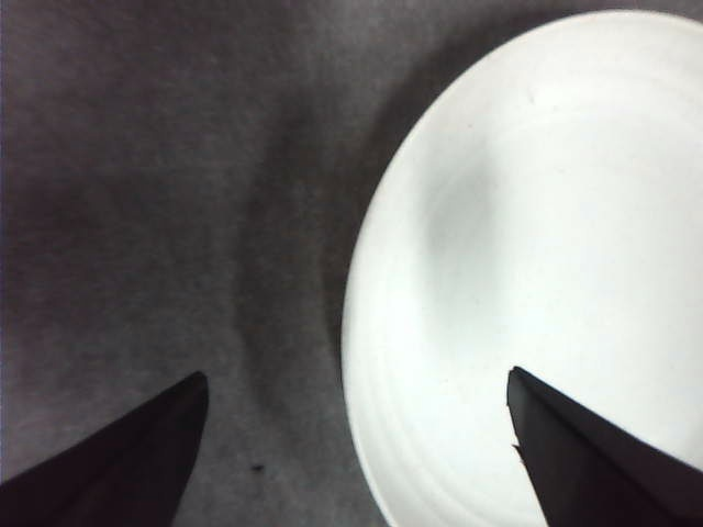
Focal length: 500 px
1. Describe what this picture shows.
A white plate sits on a dark grey surface, with two black gripper fingers reaching in from the bottom of the view.
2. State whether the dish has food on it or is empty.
Empty.
3. Depth comparison between the white plate at (537, 286) and the spot at pixel (4, 357): which is farther?
white plate at (537, 286)
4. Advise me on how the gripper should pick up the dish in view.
Pinch it gently by the rim.
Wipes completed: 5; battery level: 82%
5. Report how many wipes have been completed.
5 wipes have been completed.
